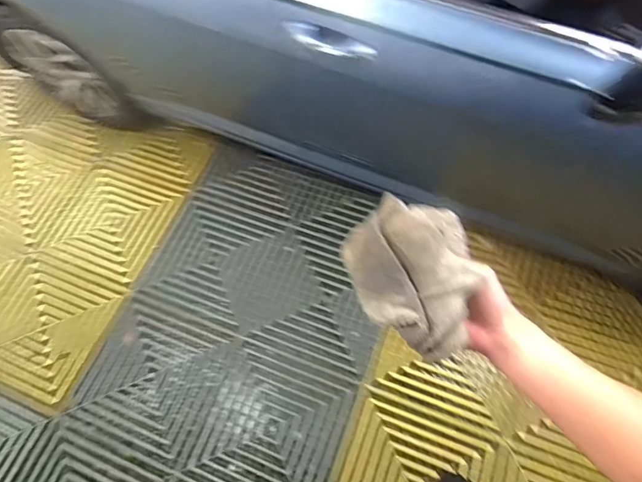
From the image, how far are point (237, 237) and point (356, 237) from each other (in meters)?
1.40

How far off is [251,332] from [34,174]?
1260 mm

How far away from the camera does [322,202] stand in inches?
72.32

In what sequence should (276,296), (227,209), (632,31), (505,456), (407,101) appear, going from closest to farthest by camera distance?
1. (632,31)
2. (505,456)
3. (407,101)
4. (276,296)
5. (227,209)

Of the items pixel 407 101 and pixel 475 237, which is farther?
pixel 475 237

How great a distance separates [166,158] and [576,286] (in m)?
1.77

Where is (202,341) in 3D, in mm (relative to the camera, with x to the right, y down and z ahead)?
(-440, 374, 1602)

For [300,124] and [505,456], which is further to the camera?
[300,124]

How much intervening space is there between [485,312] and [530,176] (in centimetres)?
106.8

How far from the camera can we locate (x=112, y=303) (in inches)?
66.60

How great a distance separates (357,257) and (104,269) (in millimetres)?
1622

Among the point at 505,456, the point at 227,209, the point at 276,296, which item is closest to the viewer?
the point at 505,456

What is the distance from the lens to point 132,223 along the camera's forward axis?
6.080 feet

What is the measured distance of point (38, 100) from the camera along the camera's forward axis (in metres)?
2.15

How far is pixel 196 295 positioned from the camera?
1.69 metres

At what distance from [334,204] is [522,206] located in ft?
2.39

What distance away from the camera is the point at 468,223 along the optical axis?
1688 millimetres

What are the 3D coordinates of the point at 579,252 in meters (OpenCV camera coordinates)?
(0.892, 0.040, 1.459)

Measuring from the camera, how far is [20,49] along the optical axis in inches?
62.55

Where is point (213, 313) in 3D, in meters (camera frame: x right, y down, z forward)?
(-0.411, 0.278, 1.651)

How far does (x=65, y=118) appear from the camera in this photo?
83.16 inches

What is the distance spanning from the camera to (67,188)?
192.3cm

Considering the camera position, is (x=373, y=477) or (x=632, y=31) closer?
(x=632, y=31)
